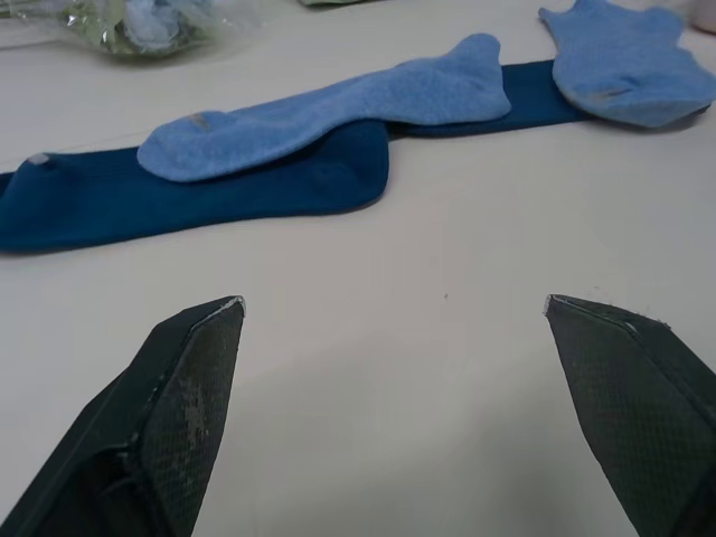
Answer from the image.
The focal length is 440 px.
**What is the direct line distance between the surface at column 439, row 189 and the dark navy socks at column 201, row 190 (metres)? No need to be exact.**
Approx. 0.11 metres.

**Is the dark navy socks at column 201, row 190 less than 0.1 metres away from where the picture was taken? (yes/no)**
No.

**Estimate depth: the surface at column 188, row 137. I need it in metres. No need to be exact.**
Approx. 0.23 metres.

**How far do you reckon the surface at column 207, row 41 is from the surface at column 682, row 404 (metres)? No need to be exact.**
Approx. 0.39 metres.

